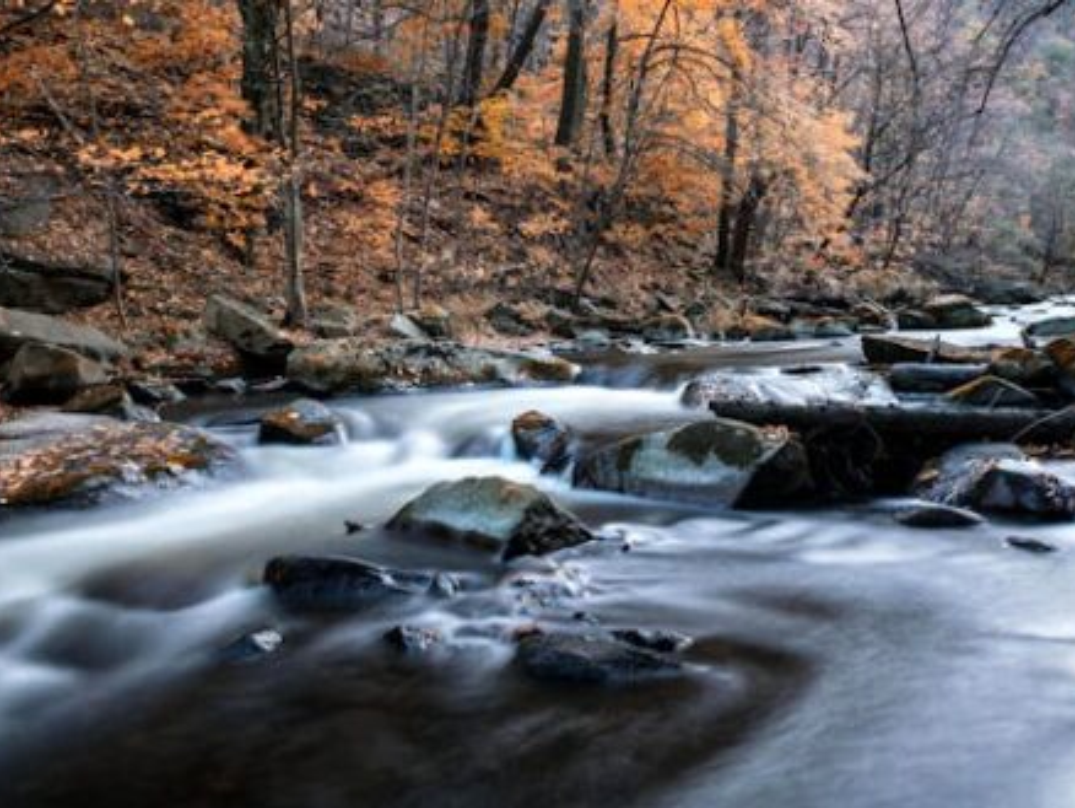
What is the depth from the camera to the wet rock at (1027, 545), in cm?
676.6
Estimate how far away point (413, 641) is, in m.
5.121
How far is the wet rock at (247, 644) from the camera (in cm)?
510.9
